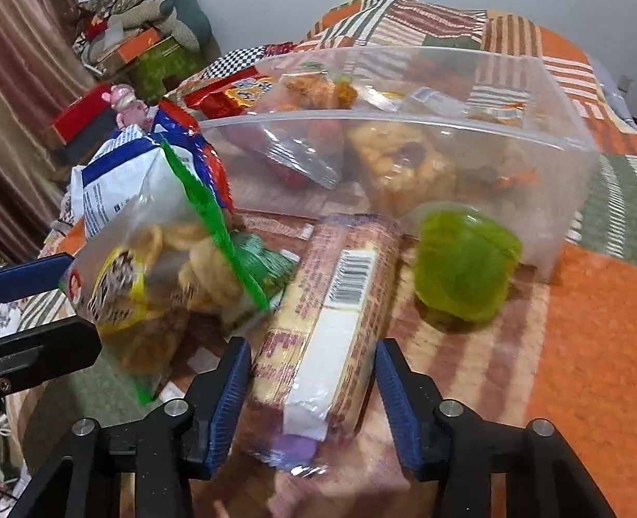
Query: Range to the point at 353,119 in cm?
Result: 12.9
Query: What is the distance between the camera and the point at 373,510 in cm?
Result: 8.4
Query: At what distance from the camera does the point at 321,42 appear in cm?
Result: 49.9
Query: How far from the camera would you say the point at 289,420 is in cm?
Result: 9.9
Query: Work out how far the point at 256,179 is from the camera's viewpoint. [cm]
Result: 19.1
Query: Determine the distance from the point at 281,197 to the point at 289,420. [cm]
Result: 13.5
